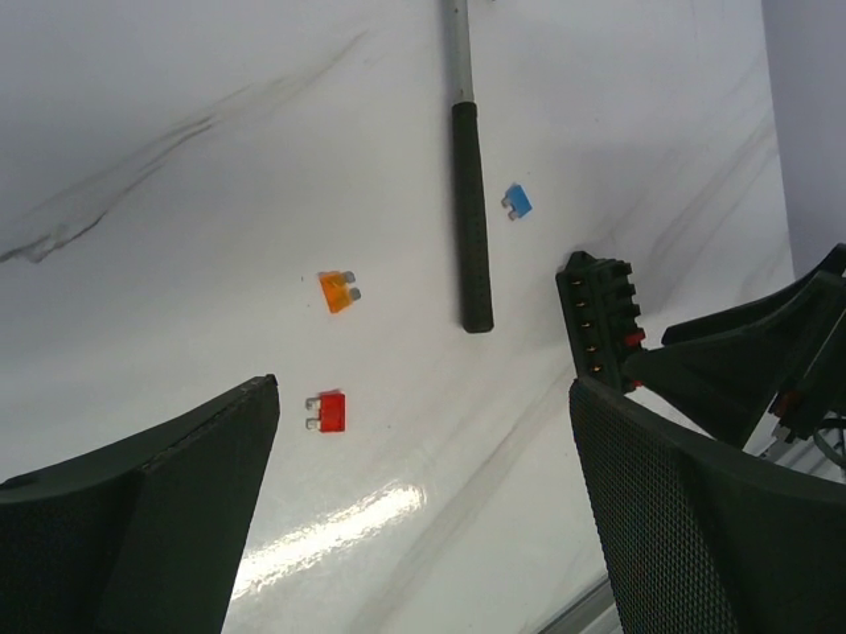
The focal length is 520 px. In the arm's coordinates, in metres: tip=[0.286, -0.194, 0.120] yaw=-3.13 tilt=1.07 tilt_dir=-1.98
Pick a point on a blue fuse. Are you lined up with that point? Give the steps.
Blue fuse: pixel (516, 201)
Going straight down, the gripper lands at: (264, 367)
Offset right in the picture ≈ 0.165 m
Offset up in the picture ≈ 0.105 m
Picture right, in the arm's axes = (cos(yaw), sin(yaw)) = (cos(-3.13), sin(-3.13)) = (-1.000, -0.012)
Picture up, in the arm's axes = (-sin(yaw), cos(yaw)) = (0.012, -1.000)
Move = offset right × picture right + offset up × picture up = 0.165 × (-1.000, -0.012) + 0.105 × (0.012, -1.000) = (-0.164, -0.107) m
Goal = tip + move = (0.286, -0.194) + (-0.164, -0.107) = (0.122, -0.301) m
Distance to move = √((-0.164)² + (-0.107)²) = 0.196 m
Lined up (within 0.02 m)? 0.196 ≥ 0.02, so no
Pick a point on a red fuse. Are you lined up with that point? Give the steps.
Red fuse: pixel (327, 419)
Going straight down, the gripper lands at: (264, 367)
Offset right in the picture ≈ 0.031 m
Offset up in the picture ≈ -0.025 m
Picture right, in the arm's axes = (cos(yaw), sin(yaw)) = (cos(-3.13), sin(-3.13)) = (-1.000, -0.012)
Picture up, in the arm's axes = (-sin(yaw), cos(yaw)) = (0.012, -1.000)
Move = offset right × picture right + offset up × picture up = 0.031 × (-1.000, -0.012) + (-0.025) × (0.012, -1.000) = (-0.031, 0.025) m
Goal = tip + move = (0.286, -0.194) + (-0.031, 0.025) = (0.255, -0.169) m
Distance to move = √((-0.031)² + 0.025²) = 0.040 m
Lined up (within 0.02 m)? 0.040 ≥ 0.02, so no
